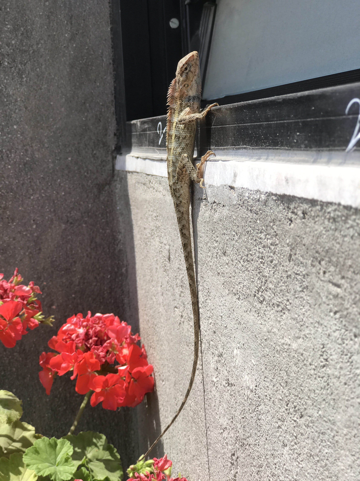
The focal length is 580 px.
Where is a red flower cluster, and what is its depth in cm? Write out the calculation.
Location: (99, 360)
Opposite edges: (51, 338), (153, 385)
Size in the image = sqrt((153 - 51)**2 + (385 - 338)**2) = 112 px
True size ~ 9.6 cm
Distance from the camera = focal length * true size / size in the image = 580 * 9.6 / 112 = 49.7 cm
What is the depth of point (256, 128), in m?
0.34
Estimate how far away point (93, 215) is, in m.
0.58
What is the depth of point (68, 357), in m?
0.48
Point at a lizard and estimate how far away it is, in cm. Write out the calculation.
Location: (183, 175)
Opposite edges: (142, 458), (188, 54)
Size in the image = sqrt((188 - 142)**2 + (458 - 54)**2) = 407 px
True size ~ 29.9 cm
Distance from the camera = focal length * true size / size in the image = 580 * 29.9 / 407 = 42.6 cm
